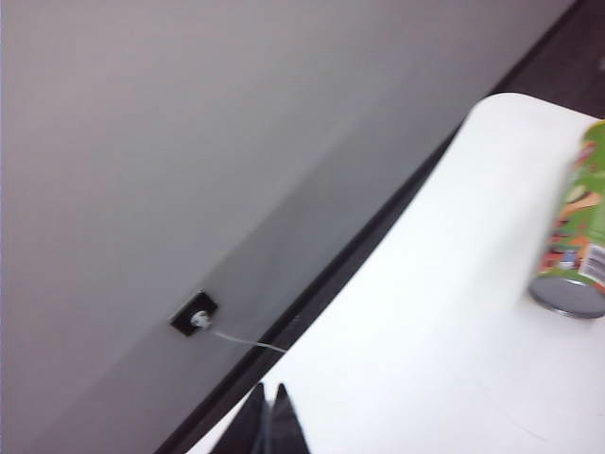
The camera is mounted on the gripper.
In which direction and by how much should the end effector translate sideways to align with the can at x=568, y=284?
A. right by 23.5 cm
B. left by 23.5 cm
A.
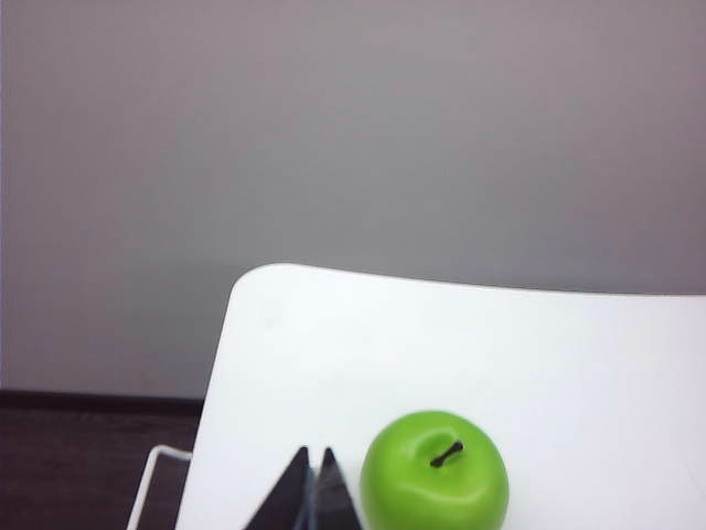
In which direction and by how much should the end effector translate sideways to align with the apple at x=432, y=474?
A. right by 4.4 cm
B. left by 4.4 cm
A.
